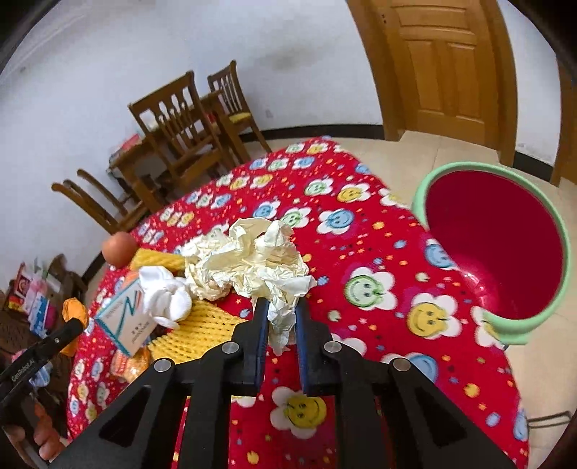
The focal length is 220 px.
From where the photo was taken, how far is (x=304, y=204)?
0.851 ft

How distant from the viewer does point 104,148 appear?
1550 millimetres

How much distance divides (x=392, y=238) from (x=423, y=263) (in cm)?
3.7

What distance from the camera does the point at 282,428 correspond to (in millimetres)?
111

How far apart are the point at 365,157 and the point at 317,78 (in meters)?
0.736

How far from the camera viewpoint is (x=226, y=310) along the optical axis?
196 millimetres

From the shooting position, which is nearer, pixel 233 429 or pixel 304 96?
pixel 233 429

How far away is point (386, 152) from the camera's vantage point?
1291 millimetres

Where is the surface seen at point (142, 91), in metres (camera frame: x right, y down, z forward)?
(-1.523, -1.679, 1.596)

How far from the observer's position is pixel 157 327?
0.636 feet

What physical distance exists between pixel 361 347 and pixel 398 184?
1153mm

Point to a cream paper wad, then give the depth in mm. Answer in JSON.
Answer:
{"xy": [260, 260], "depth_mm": 121}

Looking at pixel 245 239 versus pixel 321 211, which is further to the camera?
pixel 321 211

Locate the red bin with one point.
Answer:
[505, 253]

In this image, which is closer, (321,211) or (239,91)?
(321,211)

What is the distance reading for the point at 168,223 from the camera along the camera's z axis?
38.5 cm

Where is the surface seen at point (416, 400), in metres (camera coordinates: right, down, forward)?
(0.039, 0.045, 0.045)

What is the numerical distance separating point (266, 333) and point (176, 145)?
1255 millimetres

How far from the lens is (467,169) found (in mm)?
227

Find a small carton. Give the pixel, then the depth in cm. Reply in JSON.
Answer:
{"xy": [126, 318], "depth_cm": 16.2}
